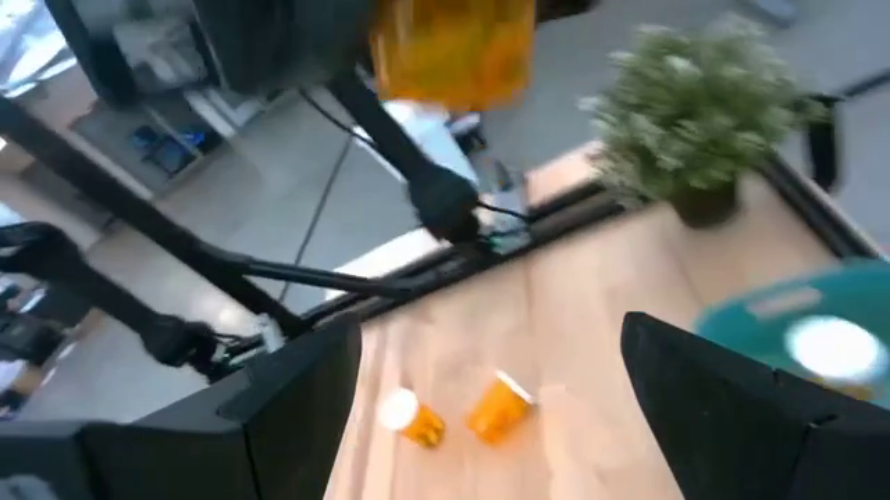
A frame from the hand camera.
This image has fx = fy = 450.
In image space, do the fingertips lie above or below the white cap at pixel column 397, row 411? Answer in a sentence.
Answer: In the image, the fingertips are above the white cap at pixel column 397, row 411.
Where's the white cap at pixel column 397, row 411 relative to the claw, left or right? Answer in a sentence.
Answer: Compared with the jaws, the white cap at pixel column 397, row 411 is off to the left.
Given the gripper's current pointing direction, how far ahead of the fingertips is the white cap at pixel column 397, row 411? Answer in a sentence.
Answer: The remaining forward travel before the fingers are even with the white cap at pixel column 397, row 411 is 305 millimetres.
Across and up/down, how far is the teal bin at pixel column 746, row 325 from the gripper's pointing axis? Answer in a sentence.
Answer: The in-plane displacement from the gripper axis to the teal bin at pixel column 746, row 325 amounts to 232 millimetres right and 127 millimetres down.
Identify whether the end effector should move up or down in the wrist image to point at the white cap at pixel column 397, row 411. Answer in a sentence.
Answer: Pointing the TCP at the white cap at pixel column 397, row 411 means moving it in the image down.
